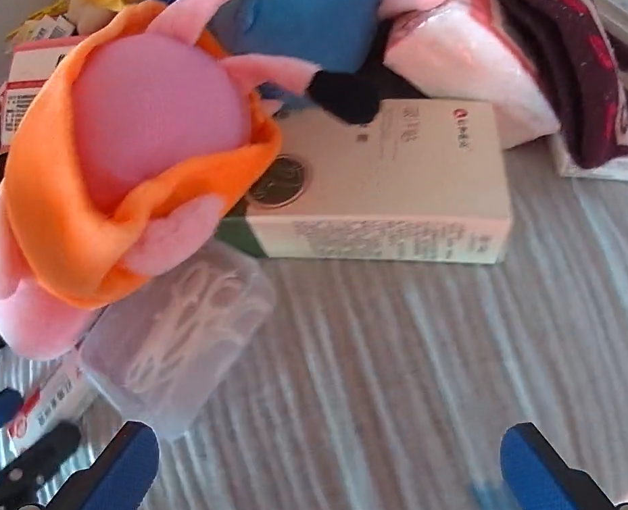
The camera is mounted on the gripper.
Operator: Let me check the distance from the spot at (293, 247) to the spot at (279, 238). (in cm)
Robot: 0.9
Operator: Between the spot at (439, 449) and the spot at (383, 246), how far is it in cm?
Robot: 9.0
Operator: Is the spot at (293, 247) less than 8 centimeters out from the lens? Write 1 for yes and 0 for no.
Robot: 0
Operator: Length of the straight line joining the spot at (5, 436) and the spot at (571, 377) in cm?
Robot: 31.8
